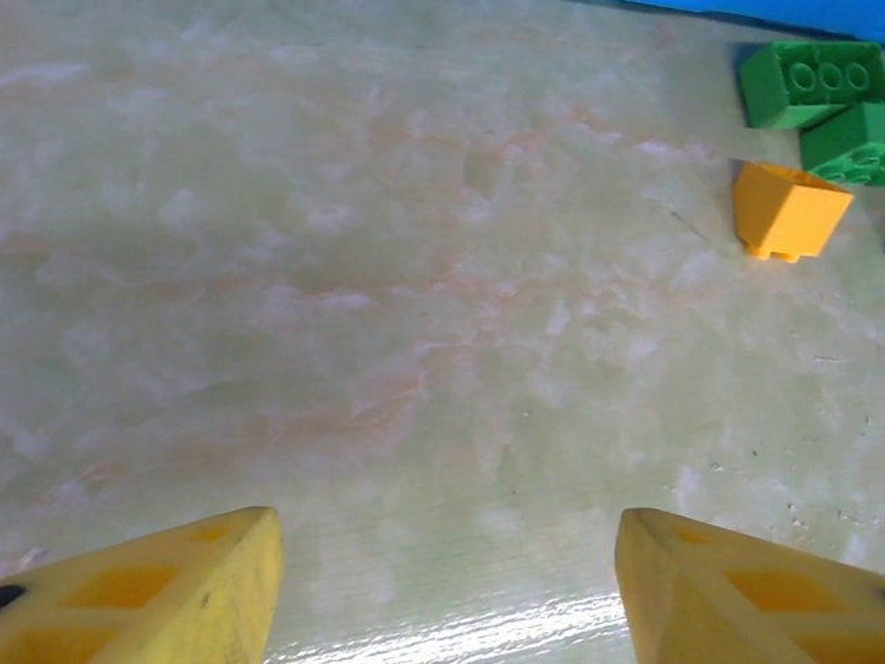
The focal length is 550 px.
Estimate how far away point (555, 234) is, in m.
0.219
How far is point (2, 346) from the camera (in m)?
0.164
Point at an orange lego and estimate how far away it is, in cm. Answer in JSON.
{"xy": [788, 210], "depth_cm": 22.0}
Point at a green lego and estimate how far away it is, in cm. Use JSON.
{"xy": [797, 83], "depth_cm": 24.6}
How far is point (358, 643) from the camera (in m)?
0.178
